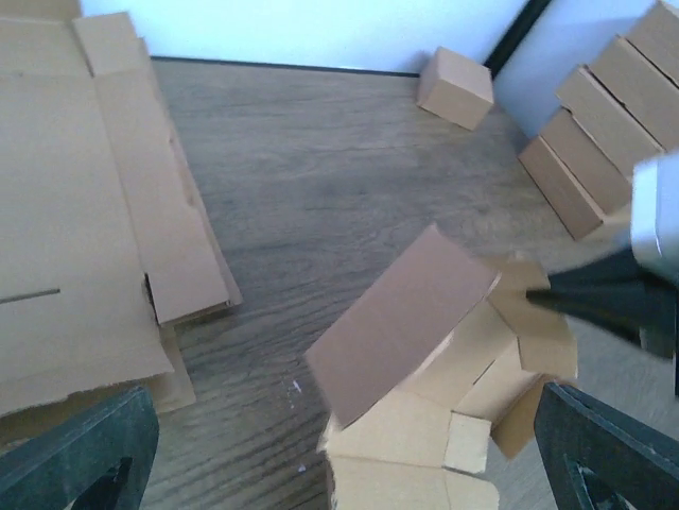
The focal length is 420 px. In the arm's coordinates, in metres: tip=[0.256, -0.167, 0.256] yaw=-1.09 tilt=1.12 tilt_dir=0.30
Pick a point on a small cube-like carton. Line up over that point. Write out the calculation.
Small cube-like carton: at (430, 347)
Spot straight below the gripper: below the picture
Error right in the picture ~ 0.051 m
Error up in the picture ~ 0.041 m
Picture right, in the arm's axes = (cos(yaw), sin(yaw)) = (cos(-1.09), sin(-1.09)) = (0.462, -0.887)
Picture up, in the arm's axes = (-sin(yaw), cos(yaw)) = (0.887, 0.462)
Move = error right * picture right + error up * picture up = 0.051 * (0.462, -0.887) + 0.041 * (0.887, 0.462) = (0.060, -0.026) m
Target = tip + move = (0.256, -0.167) + (0.060, -0.026) = (0.316, -0.193) m
Distance to move = sqrt(0.060**2 + (-0.026)**2) = 0.065 m
Lined up before the move (within 0.02 m)? 0.065 >= 0.02, so no
